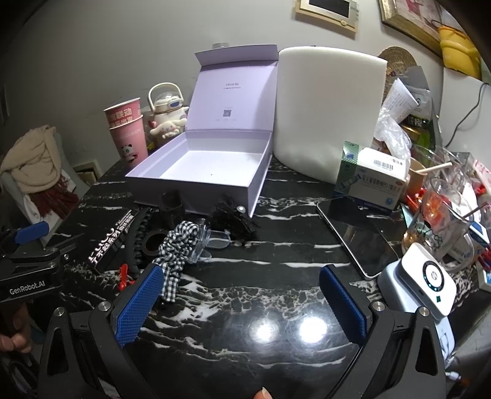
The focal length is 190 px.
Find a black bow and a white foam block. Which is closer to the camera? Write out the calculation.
Black bow: at (233, 218), depth ≈ 23.6 cm
White foam block: at (328, 114), depth ≈ 27.0 cm
Depths: 23.6 < 27.0
Closer to the camera: black bow
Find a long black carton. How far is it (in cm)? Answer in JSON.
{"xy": [107, 242], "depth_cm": 22.0}
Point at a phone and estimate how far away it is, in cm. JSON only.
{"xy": [355, 233], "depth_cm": 22.9}
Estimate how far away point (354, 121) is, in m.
0.24
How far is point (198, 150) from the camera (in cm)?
46.4
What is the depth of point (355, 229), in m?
0.23
